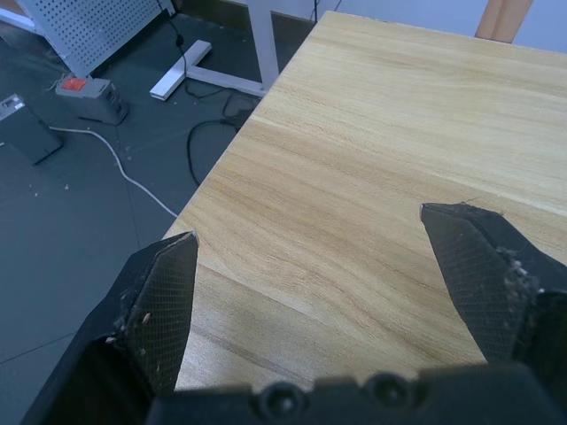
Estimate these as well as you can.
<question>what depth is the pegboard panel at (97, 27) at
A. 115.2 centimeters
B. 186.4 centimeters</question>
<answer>A</answer>
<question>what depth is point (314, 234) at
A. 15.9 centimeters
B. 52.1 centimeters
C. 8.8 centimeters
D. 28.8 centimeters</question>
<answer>A</answer>
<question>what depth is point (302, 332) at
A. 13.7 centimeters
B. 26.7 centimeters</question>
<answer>A</answer>
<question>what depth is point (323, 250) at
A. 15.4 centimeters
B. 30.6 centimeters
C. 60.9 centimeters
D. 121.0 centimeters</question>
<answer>A</answer>
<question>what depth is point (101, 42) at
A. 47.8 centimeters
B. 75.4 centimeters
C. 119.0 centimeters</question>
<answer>C</answer>
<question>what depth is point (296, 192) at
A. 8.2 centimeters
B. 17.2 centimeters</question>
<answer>B</answer>
